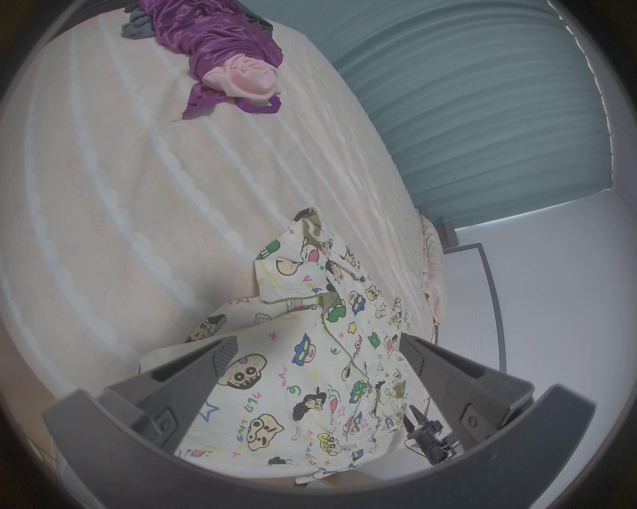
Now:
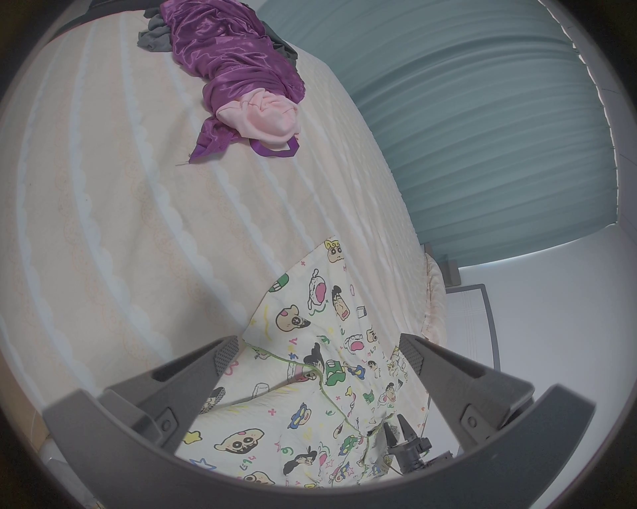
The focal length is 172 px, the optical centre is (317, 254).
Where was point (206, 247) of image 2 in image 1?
[202, 184]
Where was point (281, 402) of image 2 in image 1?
[282, 326]
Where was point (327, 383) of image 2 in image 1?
[329, 318]
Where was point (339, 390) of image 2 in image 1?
[342, 327]
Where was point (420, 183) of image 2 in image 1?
[410, 145]
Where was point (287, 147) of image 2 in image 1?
[269, 104]
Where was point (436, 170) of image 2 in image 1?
[425, 131]
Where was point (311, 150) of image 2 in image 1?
[293, 108]
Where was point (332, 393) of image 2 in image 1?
[335, 330]
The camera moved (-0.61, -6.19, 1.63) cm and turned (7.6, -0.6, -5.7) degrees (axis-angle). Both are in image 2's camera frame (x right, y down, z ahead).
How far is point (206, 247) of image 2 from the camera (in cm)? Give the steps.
Match in image 1: (202, 184)
Lens distortion: too large to triangulate
Depth ≈ 15.8 cm
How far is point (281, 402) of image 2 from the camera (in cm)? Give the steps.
Match in image 1: (282, 326)
Lens distortion: too large to triangulate
Depth ≈ 15.3 cm
